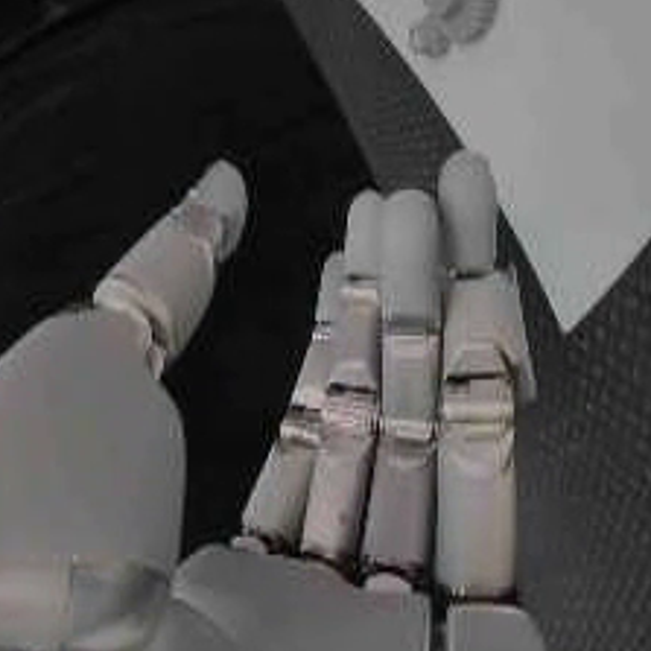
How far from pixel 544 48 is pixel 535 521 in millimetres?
244

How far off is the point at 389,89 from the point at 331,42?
0.168 m

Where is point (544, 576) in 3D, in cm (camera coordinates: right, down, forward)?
(17.3, 14.6, 26.0)

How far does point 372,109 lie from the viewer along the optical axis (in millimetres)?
403

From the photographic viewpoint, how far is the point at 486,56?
20.6 cm

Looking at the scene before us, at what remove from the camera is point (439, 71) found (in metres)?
0.259

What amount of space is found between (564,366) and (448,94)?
0.523ft

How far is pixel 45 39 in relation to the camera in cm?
111.8

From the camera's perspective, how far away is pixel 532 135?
7.51 inches

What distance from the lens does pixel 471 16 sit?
0.622 feet

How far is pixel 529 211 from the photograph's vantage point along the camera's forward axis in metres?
0.211

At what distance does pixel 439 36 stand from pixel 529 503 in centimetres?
26.4

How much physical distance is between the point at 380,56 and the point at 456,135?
125 mm

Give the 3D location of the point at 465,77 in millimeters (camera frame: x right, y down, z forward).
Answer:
(95, -123, 232)

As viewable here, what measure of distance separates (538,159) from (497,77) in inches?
1.75

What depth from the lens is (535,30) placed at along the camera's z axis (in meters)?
0.162

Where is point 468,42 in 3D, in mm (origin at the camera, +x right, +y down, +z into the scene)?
(89, -127, 204)

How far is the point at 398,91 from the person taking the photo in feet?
1.083
